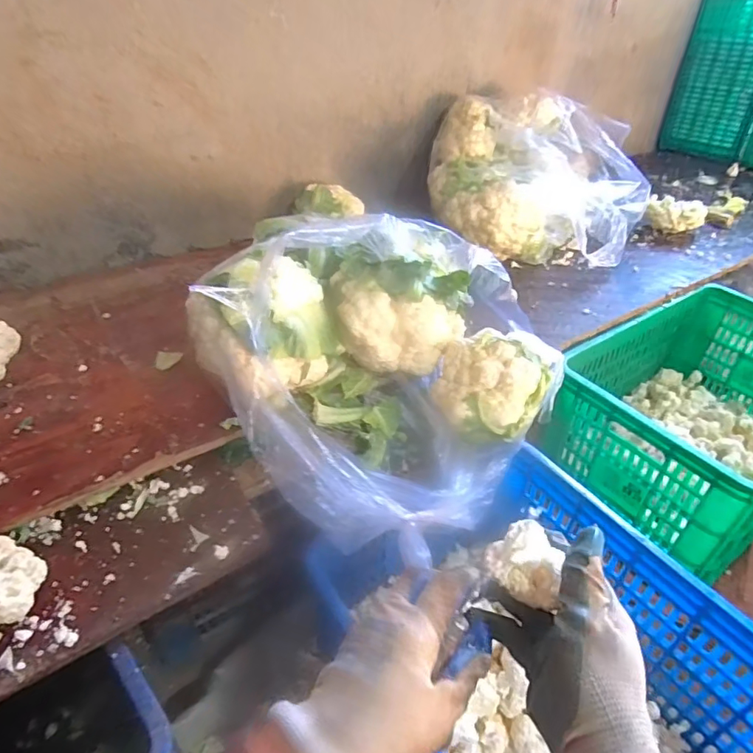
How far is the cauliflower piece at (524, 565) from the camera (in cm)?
36.6
